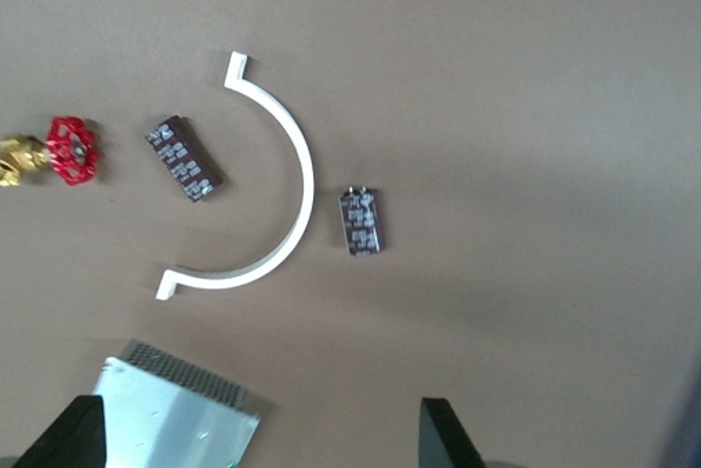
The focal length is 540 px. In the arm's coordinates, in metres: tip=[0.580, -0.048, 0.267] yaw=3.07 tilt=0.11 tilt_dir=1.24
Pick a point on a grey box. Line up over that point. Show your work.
Grey box: pixel (180, 443)
Going straight down, the gripper lands at: (291, 241)
Offset right in the picture ≈ -0.093 m
Offset up in the picture ≈ -0.166 m
Picture right, in the arm's axes = (cos(yaw), sin(yaw)) = (cos(3.07), sin(3.07)) = (-0.997, 0.072)
Picture up, in the arm's axes = (-sin(yaw), cos(yaw)) = (-0.072, -0.997)
Move = offset right * picture right + offset up * picture up = -0.093 * (-0.997, 0.072) + (-0.166) * (-0.072, -0.997) = (0.105, 0.159) m
New position = tip + move = (0.580, -0.048) + (0.105, 0.159) = (0.685, 0.111) m
Length of the move = sqrt(0.105^2 + 0.159^2) = 0.191 m
Lined up before the move (within 0.02 m)? 0.191 >= 0.02, so no
